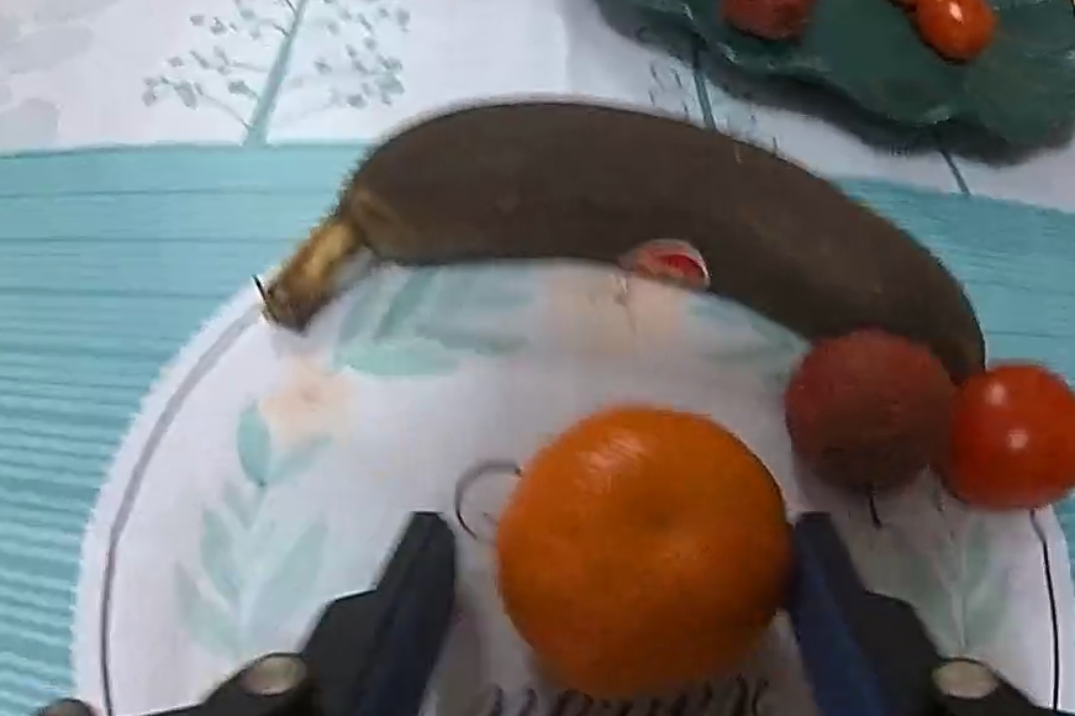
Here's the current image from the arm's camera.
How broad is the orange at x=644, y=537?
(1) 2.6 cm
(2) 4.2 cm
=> 2
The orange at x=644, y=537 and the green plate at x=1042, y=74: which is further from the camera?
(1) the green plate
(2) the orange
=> 1
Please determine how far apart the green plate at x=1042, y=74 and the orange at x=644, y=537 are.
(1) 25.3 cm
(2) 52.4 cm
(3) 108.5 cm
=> 1
